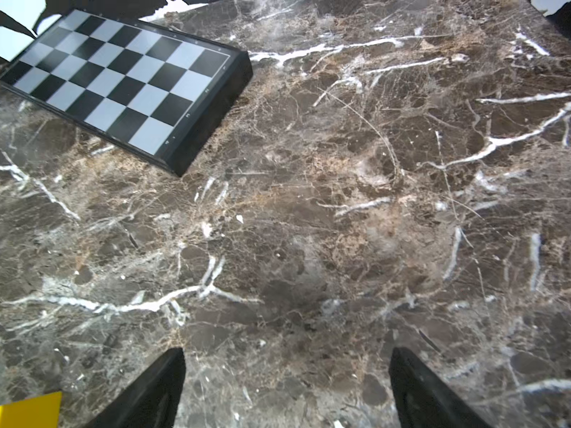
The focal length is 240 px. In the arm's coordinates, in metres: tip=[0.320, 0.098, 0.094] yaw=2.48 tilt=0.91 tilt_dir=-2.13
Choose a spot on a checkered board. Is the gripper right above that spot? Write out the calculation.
Checkered board: at (123, 81)
Where the gripper would land: (302, 350)
Gap right in the picture: about -0.181 m
Gap up in the picture: about 0.239 m
Picture right, in the arm's axes = (cos(yaw), sin(yaw)) = (cos(2.48), sin(2.48)) = (-0.789, 0.614)
Picture up, in the arm's axes = (-sin(yaw), cos(yaw)) = (-0.614, -0.789)
Move = gap right * picture right + gap up * picture up = -0.181 * (-0.789, 0.614) + 0.239 * (-0.614, -0.789) = (-0.004, -0.300) m
Target = tip + move = (0.320, 0.098) + (-0.004, -0.300) = (0.316, -0.202) m
Distance to move = sqrt((-0.004)^2 + (-0.300)^2) = 0.300 m
Lined up (within 0.02 m)? 0.300 >= 0.02, so no
